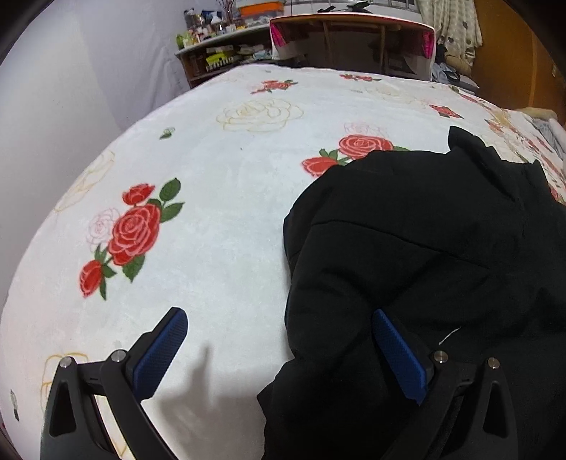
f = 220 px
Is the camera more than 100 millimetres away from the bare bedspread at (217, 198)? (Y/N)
Y.
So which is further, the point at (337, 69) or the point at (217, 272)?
The point at (337, 69).
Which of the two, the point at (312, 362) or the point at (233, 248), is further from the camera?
The point at (233, 248).
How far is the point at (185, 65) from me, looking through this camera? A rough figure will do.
1170 millimetres.
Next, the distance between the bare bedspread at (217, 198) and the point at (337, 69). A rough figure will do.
1453 millimetres.
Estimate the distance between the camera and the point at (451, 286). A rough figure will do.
97 millimetres.
